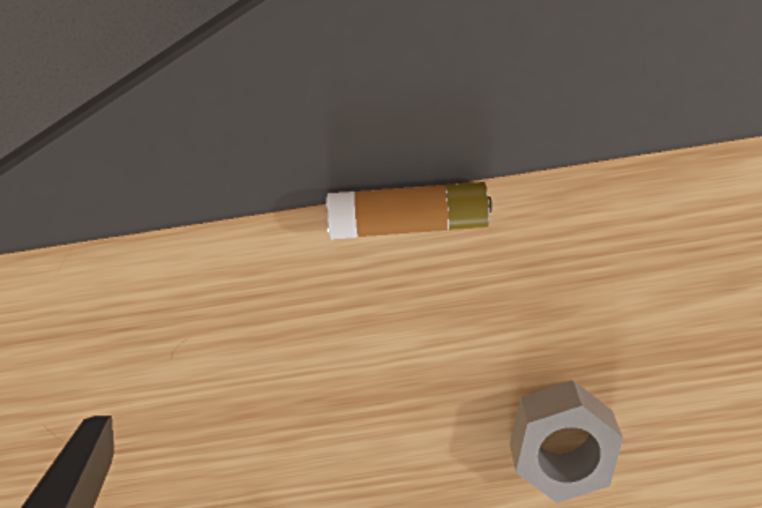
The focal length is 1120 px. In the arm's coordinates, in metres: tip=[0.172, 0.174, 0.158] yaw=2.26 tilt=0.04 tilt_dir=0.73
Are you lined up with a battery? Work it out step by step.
Battery: pixel (409, 210)
Where the gripper would land: (404, 38)
Offset right in the picture ≈ 0.001 m
Offset up in the picture ≈ -0.050 m
Picture right, in the arm's axes = (cos(yaw), sin(yaw)) = (cos(2.26), sin(2.26)) = (-0.636, 0.772)
Picture up, in the arm's axes = (-sin(yaw), cos(yaw)) = (-0.772, -0.636)
Move = offset right × picture right + offset up × picture up = 0.001 × (-0.636, 0.772) + (-0.050) × (-0.772, -0.636) = (0.038, 0.033) m
New position = tip + move = (0.172, 0.174) + (0.038, 0.033) = (0.210, 0.207) m
Length of the move = √(0.038² + 0.033²) = 0.050 m
Lined up (within 0.02 m)? 0.050 ≥ 0.02, so no
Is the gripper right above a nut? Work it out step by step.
Nut: pixel (571, 464)
Where the gripper would land: (404, 38)
Offset right in the picture ≈ 0.057 m
Offset up in the picture ≈ -0.145 m
Picture right, in the arm's axes = (cos(yaw), sin(yaw)) = (cos(2.26), sin(2.26)) = (-0.636, 0.772)
Picture up, in the arm's axes = (-sin(yaw), cos(yaw)) = (-0.772, -0.636)
Move = offset right × picture right + offset up × picture up = 0.057 × (-0.636, 0.772) + (-0.145) × (-0.772, -0.636) = (0.076, 0.136) m
New position = tip + move = (0.172, 0.174) + (0.076, 0.136) = (0.248, 0.310) m
Length of the move = √(0.076² + 0.136²) = 0.156 m
Lined up (within 0.02 m)? 0.156 ≥ 0.02, so no
